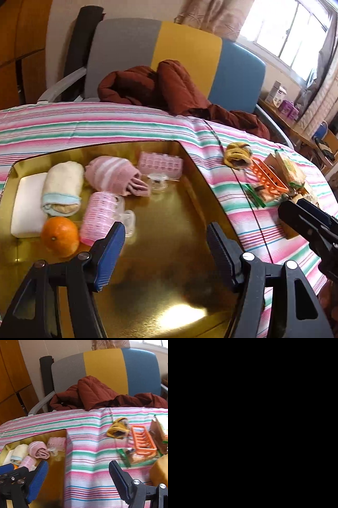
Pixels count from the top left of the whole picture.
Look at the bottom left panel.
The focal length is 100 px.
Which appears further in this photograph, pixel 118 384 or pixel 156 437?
pixel 118 384

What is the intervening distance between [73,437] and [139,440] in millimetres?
208

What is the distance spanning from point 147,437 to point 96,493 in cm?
18.8

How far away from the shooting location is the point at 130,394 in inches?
33.28

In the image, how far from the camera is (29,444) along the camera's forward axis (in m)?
0.280

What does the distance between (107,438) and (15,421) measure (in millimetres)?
641

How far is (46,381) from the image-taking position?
106.5cm

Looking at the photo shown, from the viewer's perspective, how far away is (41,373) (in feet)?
3.409

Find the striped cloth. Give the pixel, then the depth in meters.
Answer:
[86,476], 0.210 meters

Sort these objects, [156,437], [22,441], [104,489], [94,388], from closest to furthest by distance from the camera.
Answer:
[104,489], [156,437], [22,441], [94,388]

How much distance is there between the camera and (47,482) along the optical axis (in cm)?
20.4

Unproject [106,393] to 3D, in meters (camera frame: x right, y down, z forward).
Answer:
(0.111, -0.153, 0.474)

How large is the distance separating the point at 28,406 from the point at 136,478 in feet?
4.639

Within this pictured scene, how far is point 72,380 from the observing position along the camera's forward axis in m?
0.921

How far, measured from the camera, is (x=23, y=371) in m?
1.081

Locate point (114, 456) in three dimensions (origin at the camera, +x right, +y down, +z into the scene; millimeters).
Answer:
(78, 79, 235)

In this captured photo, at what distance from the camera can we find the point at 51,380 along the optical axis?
3.453 ft

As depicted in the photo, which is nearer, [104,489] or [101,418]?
[104,489]
